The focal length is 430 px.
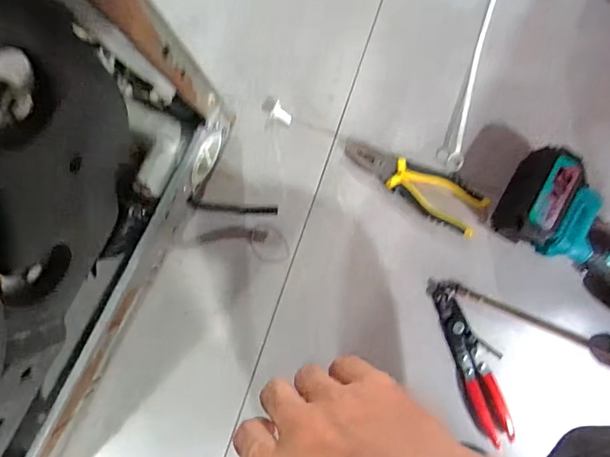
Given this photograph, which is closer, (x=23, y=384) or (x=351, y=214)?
(x=23, y=384)

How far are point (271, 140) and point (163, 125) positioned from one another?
13.2 cm

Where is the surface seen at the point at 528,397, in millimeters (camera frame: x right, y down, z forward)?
(296, 223, 549)

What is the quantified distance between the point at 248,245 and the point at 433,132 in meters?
0.275

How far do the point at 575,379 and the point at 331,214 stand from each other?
391 mm

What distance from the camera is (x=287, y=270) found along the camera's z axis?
0.556 meters

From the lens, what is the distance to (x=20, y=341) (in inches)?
13.06

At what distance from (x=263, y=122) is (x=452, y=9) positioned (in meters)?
0.274

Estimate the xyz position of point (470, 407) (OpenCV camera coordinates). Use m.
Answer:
(0.213, 0.229, 0.537)

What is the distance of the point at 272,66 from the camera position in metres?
0.536

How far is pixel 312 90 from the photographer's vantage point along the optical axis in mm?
536

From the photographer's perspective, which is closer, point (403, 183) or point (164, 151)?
point (164, 151)

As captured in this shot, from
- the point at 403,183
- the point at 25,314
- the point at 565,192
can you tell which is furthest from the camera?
the point at 403,183

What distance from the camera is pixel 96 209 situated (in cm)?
33.5

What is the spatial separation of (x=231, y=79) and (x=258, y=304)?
0.284 metres

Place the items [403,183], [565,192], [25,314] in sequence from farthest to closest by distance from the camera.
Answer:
[403,183] > [565,192] > [25,314]

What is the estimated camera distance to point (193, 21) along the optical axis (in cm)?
53.0

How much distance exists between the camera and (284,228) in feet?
1.809

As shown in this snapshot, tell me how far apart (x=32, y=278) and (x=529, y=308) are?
1.881ft

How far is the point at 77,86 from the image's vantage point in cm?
26.1

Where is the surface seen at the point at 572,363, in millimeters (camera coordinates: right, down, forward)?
(346, 174, 533)

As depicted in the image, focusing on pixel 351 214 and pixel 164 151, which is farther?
pixel 351 214

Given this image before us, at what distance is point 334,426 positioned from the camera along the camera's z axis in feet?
0.600
